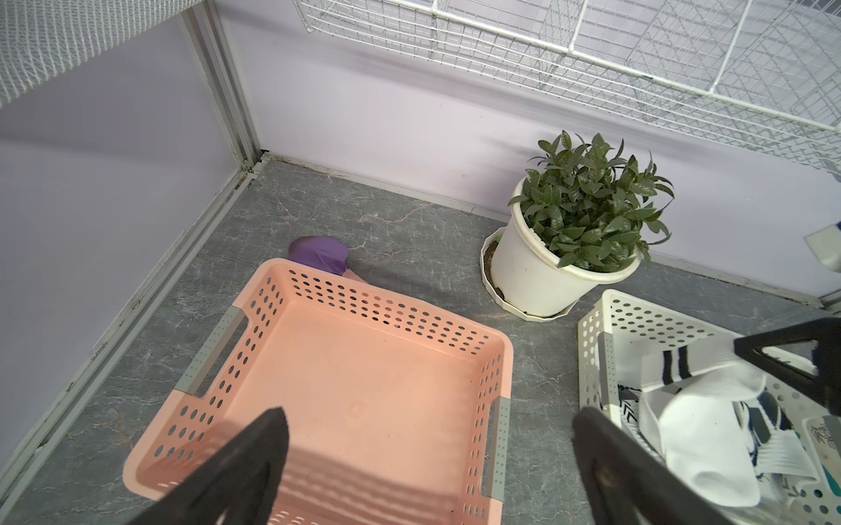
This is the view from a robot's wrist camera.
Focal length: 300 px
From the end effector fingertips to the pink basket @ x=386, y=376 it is 29.0 centimeters.
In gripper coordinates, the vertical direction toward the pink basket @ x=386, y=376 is down.
